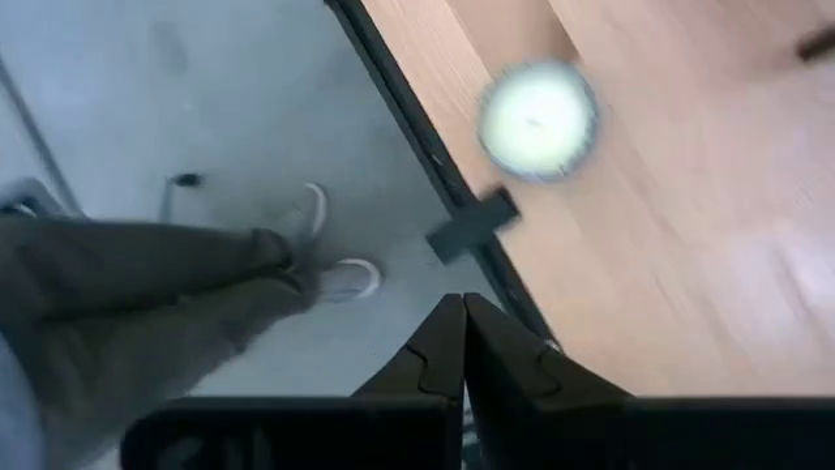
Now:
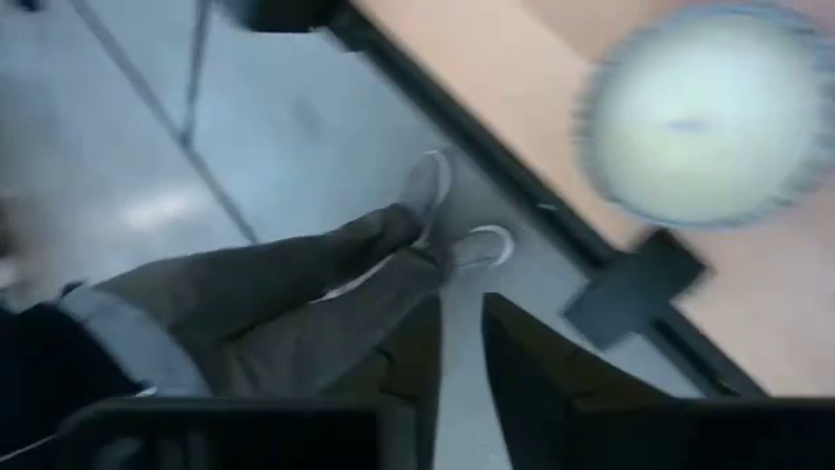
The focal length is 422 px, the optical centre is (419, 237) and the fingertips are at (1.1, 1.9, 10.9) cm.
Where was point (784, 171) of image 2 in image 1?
[568, 154]
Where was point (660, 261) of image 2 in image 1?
[496, 206]
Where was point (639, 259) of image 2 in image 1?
[484, 205]
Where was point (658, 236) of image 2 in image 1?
[498, 191]
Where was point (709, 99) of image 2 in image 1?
[545, 110]
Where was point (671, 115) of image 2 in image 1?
[526, 113]
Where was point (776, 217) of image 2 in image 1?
[562, 181]
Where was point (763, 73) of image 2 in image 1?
[567, 104]
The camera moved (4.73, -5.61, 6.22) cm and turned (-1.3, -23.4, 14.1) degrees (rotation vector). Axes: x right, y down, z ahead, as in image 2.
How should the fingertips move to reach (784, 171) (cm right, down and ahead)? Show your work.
Same point in image 1: (568, 154)
Lens distortion: small
Without the rotation = (568, 154) rotated by (1.3, 23.4, -14.1) degrees = (773, 52)
Shift in y = 52 - 171 = -119 px
Pixels from centre = 52 - 237 = -185 px
Depth = (focal length * move down - pixels from centre * move ahead) / shift = (422 * (-5.61) - (-185) * 6.22) / (-119) = (-2367.42 - (-1150.7)) / (-119) = -1216.72 / (-119) = 10.2 cm
Right of the camera = (x - centre x) * depth / focal length = (784 - 419) * 10.2 / 422 = 8.8 cm
Down from the camera = (y - centre y) * depth / focal length = (171 - 237) * 10.2 / 422 = -1.6 cm
Offset = (right, down, depth) - fingertips = (8.8, -1.6, 10.2) - (1.1, 1.9, 10.9) = (7.7, -3.5, -0.7) cm
Between the fingers? no
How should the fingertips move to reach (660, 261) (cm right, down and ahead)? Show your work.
Same point in image 1: (496, 206)
Lens distortion: small
Without the rotation = (496, 206) rotated by (1.3, 23.4, -14.1) degrees = (685, 145)
Shift in y = 145 - 261 = -116 px
Pixels from centre = 145 - 237 = -92 px
Depth = (focal length * move down - pixels from centre * move ahead) / shift = (422 * (-5.61) - (-92) * 6.22) / (-116) = (-2367.42 - (-572.24)) / (-116) = -1795.18 / (-116) = 15.5 cm
Right of the camera = (x - centre x) * depth / focal length = (660 - 419) * 15.5 / 422 = 8.9 cm
Down from the camera = (y - centre y) * depth / focal length = (261 - 237) * 15.5 / 422 = 0.9 cm
Offset = (right, down, depth) - fingertips = (8.9, 0.9, 15.5) - (1.1, 1.9, 10.9) = (7.8, -1.0, 4.6) cm
Between the fingers? no
